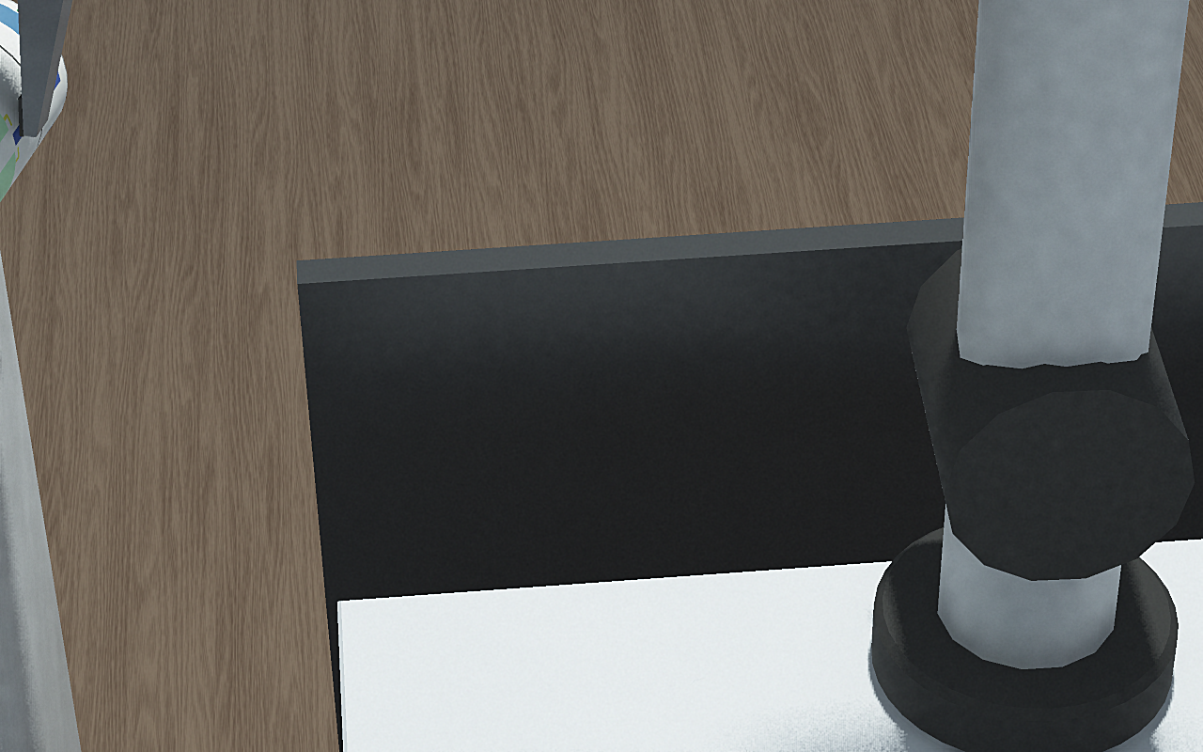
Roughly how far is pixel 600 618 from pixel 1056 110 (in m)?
0.396

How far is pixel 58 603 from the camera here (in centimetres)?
263.4

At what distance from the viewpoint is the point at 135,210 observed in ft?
10.123

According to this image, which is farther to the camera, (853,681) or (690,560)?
(690,560)

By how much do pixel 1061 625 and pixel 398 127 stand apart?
6.077 feet

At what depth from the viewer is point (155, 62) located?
129.81 inches

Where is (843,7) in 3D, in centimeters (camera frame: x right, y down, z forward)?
(26.0, -39.6, 336.6)

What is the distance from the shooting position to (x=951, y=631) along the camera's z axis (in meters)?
1.459

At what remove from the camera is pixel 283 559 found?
267.5 cm

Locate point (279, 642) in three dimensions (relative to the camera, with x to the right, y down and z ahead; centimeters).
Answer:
(-26.7, 22.1, 259.4)

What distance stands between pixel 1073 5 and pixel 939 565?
1.194ft

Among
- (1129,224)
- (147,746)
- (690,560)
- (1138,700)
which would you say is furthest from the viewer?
(147,746)

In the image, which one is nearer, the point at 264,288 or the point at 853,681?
the point at 853,681

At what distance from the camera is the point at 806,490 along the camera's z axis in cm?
168.7

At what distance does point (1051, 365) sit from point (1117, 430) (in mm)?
40

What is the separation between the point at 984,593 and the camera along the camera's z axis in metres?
1.426

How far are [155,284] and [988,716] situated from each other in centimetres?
169.1

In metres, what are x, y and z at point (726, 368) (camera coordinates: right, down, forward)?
(0.065, -0.004, 1.629)

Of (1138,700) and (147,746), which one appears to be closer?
(1138,700)

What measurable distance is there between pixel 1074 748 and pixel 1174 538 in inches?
12.76

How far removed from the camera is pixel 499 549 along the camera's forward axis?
169.2 centimetres

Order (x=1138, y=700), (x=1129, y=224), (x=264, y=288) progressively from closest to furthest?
(x=1129, y=224)
(x=1138, y=700)
(x=264, y=288)

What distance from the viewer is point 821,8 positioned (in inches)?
132.49
